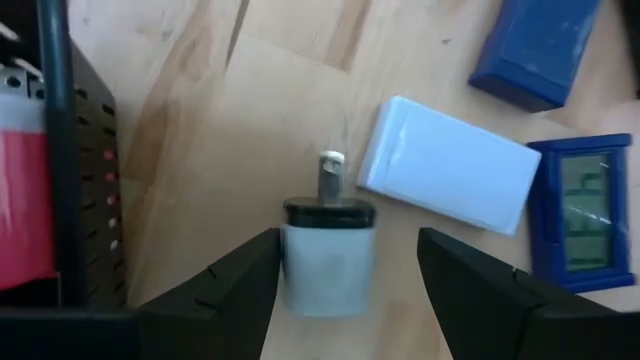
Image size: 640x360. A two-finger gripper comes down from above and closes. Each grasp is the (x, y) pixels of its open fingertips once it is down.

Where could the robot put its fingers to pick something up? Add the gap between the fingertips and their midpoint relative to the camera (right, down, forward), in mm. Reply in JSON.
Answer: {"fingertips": [[417, 238], [462, 100]], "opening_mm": 57, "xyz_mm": [46, -6, 127]}

